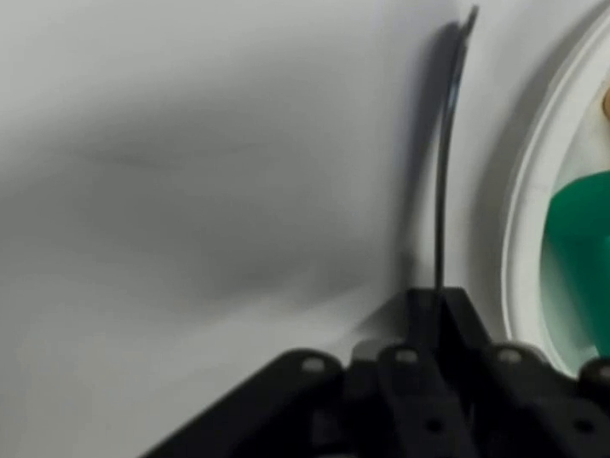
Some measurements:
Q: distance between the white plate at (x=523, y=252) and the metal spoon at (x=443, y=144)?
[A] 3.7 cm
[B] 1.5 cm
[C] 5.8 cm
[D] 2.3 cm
A
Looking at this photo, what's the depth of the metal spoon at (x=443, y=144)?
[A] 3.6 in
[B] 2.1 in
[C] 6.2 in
C
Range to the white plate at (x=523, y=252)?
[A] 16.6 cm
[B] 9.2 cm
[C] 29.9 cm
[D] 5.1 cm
A
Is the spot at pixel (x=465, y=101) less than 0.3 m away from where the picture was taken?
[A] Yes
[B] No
A
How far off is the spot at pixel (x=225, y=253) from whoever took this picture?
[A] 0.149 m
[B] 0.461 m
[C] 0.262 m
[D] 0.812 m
A
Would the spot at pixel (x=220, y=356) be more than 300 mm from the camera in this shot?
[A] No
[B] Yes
A
